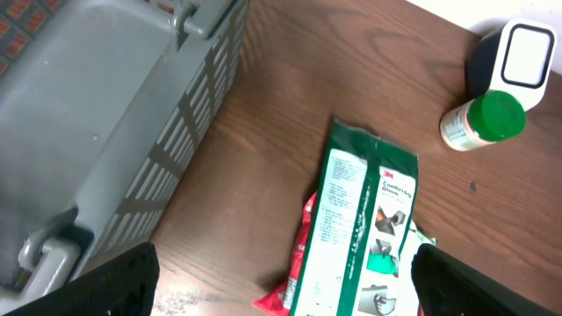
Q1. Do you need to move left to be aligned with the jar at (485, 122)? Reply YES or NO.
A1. NO.

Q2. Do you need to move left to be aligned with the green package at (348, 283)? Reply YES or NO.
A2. NO.

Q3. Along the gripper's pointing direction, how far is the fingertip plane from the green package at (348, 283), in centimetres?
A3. Roughly 16.3 centimetres ahead of the tips.

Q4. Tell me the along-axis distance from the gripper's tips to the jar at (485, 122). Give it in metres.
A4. Approx. 0.279 metres.

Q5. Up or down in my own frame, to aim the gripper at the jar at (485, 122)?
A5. You'd move down.

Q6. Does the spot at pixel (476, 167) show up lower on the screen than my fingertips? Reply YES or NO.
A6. NO.

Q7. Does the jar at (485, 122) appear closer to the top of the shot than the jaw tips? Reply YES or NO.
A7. YES.

